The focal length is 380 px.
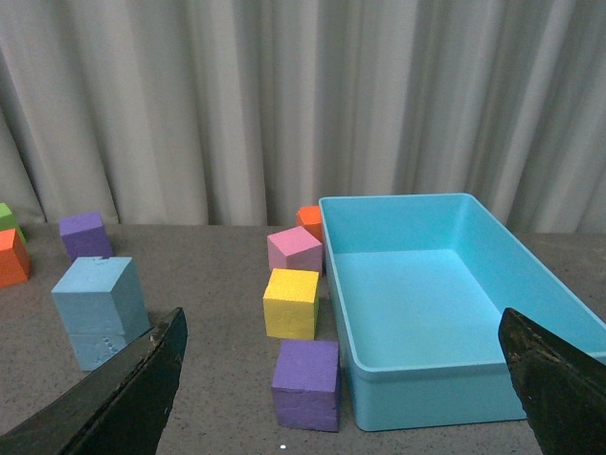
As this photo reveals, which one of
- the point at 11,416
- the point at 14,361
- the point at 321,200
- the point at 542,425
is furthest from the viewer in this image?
the point at 321,200

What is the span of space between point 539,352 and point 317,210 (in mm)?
560

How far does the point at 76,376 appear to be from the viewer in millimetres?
420

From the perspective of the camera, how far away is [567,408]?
0.07m

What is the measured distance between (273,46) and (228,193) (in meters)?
0.26

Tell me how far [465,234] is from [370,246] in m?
0.15

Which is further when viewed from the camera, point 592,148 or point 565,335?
point 592,148

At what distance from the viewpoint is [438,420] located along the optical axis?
35.5 centimetres

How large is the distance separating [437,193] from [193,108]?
462 millimetres

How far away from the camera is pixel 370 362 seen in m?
0.43

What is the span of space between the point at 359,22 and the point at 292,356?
1.710 feet

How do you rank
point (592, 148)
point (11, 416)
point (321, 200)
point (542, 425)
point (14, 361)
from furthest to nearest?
1. point (592, 148)
2. point (321, 200)
3. point (14, 361)
4. point (11, 416)
5. point (542, 425)

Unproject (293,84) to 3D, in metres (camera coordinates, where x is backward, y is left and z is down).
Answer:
(-0.634, 0.016, -0.236)

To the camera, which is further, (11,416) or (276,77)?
(276,77)

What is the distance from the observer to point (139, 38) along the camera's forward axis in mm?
553

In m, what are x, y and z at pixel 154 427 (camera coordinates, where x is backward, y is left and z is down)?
(-0.083, 0.033, 0.045)

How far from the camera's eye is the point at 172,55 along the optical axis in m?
0.58

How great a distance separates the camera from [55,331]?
481 mm

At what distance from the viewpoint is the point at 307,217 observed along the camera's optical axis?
2.032 feet

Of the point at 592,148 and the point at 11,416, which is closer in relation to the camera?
the point at 11,416

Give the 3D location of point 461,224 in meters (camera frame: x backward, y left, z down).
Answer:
(-0.614, -0.257, -0.004)

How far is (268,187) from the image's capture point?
0.73 metres

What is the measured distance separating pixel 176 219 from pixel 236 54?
31.7 cm
